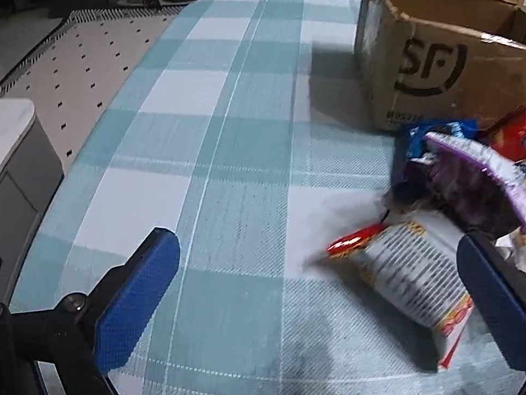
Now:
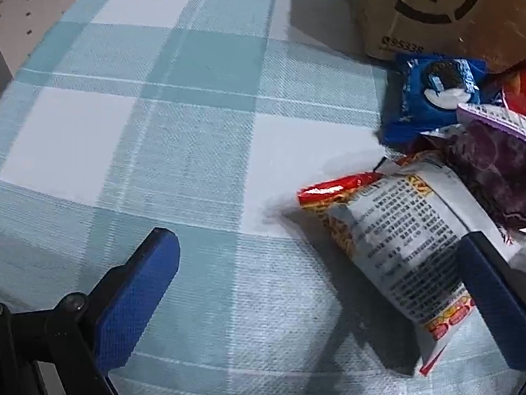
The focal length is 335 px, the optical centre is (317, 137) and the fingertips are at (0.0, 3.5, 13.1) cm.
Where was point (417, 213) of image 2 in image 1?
[417, 247]
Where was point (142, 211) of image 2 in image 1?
[205, 266]
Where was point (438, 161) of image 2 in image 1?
[428, 207]
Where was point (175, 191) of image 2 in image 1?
[230, 249]
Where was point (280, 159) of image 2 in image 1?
[312, 221]
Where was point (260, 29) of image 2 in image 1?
[285, 112]
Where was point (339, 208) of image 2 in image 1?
[359, 253]
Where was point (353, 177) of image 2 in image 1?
[367, 229]
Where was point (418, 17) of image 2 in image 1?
[414, 92]
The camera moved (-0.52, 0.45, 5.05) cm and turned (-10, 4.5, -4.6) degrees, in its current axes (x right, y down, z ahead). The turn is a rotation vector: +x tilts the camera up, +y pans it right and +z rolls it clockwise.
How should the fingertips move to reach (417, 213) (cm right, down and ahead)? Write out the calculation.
Match in image 1: (417, 247)
Lens distortion: significant, but it mostly cancels in the depth
Without the rotation = (417, 247) rotated by (10, -4.5, 4.6) degrees = (379, 190)
Shift in x = 379 - 417 = -38 px
Pixels from centre = 379 - 317 = 62 px
Depth = (focal length * move right - pixels from centre * move ahead) / shift = (335 * (-0.52) - 62 * 5.05) / (-38) = (-174.2 - 313.1) / (-38) = -487.3 / (-38) = 12.8 cm
Right of the camera ~ 4.0 cm
Down from the camera ~ 3.1 cm
From the fingertips = (right, down, depth) - fingertips = (4.0, 3.1, 12.8) - (0.0, 3.5, 13.1) = (4.0, -0.4, -0.3) cm
If I closed now, would that point be between the fingertips? maybe
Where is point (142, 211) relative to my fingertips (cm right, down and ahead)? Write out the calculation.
Match in image 1: (205, 266)
Lens distortion: too large to triangulate
Depth ~ 14.2 cm
Right of the camera ~ -8.4 cm
Down from the camera ~ 3.6 cm
From the fingertips = (right, down, depth) - fingertips = (-8.4, 3.6, 14.2) - (0.0, 3.5, 13.1) = (-8.4, 0.1, 1.1) cm
If I closed now, would that point be between the fingertips? no
